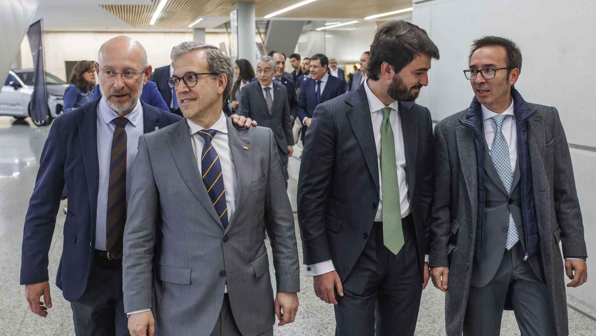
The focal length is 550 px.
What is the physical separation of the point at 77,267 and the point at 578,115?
332cm

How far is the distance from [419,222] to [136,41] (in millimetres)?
1359

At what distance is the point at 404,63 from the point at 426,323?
2143mm

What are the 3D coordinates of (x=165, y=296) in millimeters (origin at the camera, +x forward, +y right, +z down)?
(1905, -459, 447)

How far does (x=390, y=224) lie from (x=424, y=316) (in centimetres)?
185

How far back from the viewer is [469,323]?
2.43 m

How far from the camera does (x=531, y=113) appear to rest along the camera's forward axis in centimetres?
232

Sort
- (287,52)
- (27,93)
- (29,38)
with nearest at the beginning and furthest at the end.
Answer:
(29,38) < (27,93) < (287,52)

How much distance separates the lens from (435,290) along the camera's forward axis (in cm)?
434

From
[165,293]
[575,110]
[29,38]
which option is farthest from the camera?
[29,38]

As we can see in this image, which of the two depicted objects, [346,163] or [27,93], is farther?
[27,93]

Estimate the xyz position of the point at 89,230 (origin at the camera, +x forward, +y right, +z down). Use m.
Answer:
(2.08, -0.79, 0.24)

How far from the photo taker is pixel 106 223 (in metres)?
2.05

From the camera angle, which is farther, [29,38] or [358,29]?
[358,29]

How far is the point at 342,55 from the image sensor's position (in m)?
20.4

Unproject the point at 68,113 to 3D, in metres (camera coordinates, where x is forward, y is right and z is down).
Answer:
(2.14, -0.89, -0.21)

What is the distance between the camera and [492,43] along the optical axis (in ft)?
7.82

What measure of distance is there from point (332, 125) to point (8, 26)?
4885mm

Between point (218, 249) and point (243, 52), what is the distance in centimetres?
1365

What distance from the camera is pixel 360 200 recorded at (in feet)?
7.40

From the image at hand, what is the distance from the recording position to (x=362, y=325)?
2.27 metres

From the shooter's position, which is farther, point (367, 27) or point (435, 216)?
point (367, 27)

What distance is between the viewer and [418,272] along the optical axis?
2.31 metres
